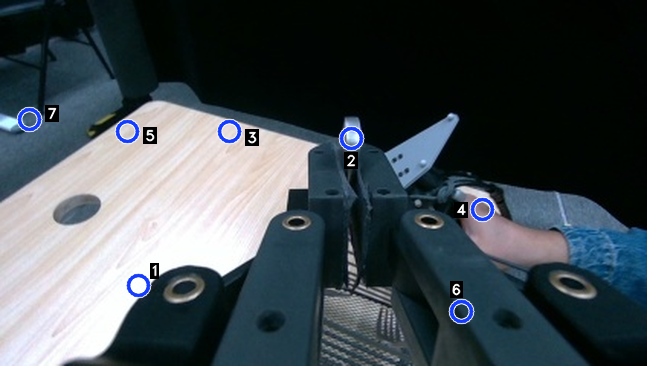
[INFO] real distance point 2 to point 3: 47 cm
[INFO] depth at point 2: 10 cm
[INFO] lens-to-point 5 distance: 51 cm
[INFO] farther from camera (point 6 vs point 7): point 7
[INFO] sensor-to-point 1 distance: 34 cm
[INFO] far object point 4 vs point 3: point 3
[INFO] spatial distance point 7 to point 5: 148 cm
